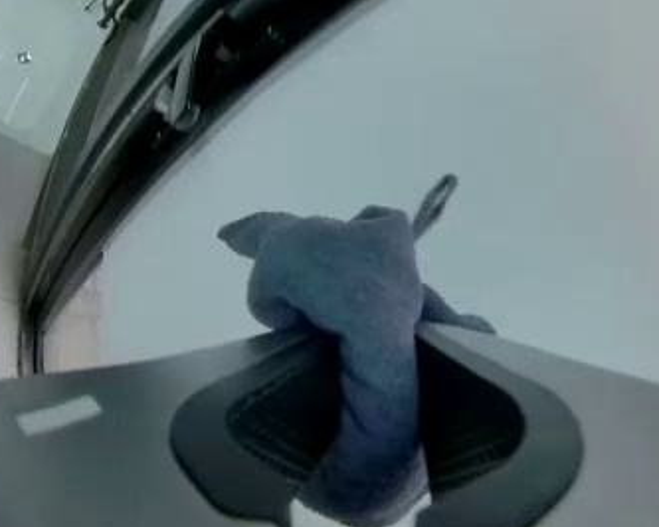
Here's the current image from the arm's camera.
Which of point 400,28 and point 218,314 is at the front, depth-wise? Point 400,28
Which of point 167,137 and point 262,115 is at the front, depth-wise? Point 262,115
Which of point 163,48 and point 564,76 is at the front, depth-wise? Point 564,76
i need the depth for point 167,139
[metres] 0.311 m
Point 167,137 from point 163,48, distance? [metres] 0.111 m
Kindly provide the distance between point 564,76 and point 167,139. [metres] 0.379 m
